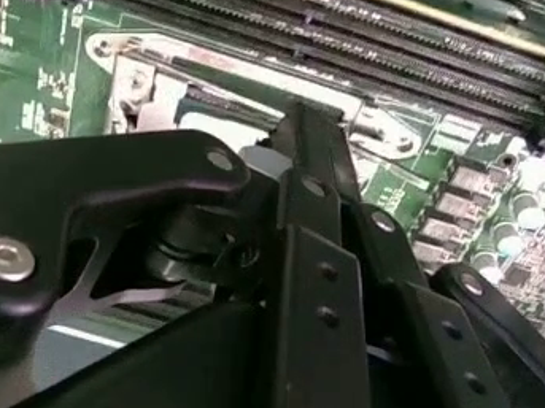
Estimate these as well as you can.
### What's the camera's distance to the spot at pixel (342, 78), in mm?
177 millimeters

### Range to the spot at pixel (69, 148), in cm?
9.4 centimeters

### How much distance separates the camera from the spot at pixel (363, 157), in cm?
19.2 centimeters

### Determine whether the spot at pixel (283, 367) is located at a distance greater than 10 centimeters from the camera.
No

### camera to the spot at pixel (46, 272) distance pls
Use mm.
72 millimeters

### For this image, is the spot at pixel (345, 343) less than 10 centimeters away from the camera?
Yes

